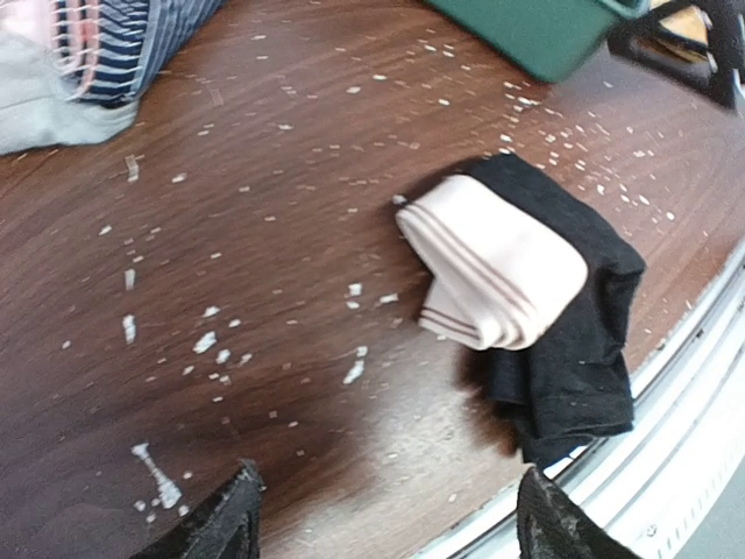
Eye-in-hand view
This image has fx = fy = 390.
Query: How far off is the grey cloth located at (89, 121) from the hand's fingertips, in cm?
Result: That's about 20.3 cm.
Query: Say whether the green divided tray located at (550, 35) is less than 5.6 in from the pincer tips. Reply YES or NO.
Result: NO
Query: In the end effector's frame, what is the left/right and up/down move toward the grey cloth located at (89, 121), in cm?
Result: It's 14.6 cm to the left and 10.2 cm up in the gripper's frame.
